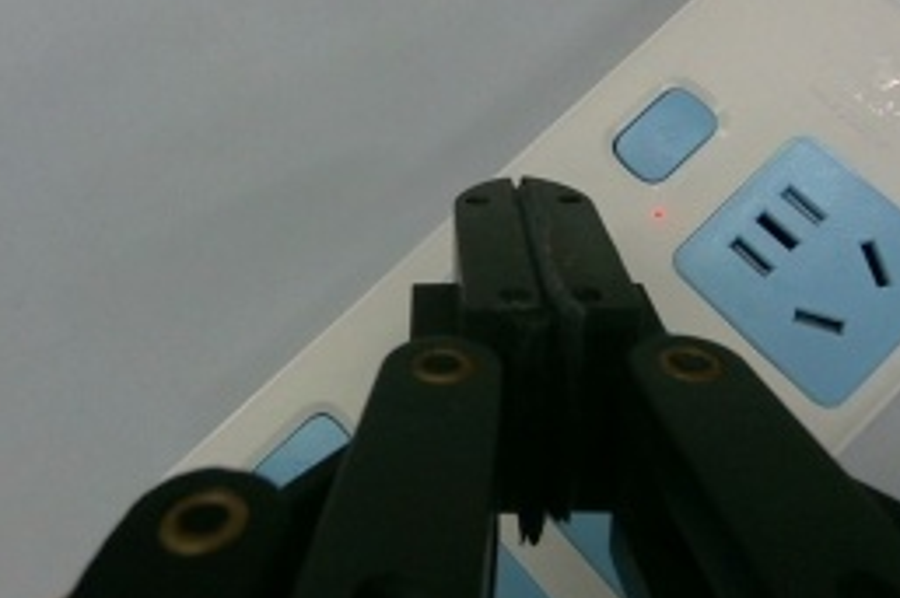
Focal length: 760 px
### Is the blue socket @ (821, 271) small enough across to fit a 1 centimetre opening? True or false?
false

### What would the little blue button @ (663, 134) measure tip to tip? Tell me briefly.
Along its longest axis, the little blue button @ (663, 134) measures 1.9 centimetres.

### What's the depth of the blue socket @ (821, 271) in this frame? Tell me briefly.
The camera is separated from the blue socket @ (821, 271) by 12.3 centimetres.

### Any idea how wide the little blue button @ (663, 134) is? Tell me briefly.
The true width of the little blue button @ (663, 134) is 1.2 centimetres.

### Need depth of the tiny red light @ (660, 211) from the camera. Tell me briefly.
The camera sees the tiny red light @ (660, 211) at a depth of 13.0 centimetres.

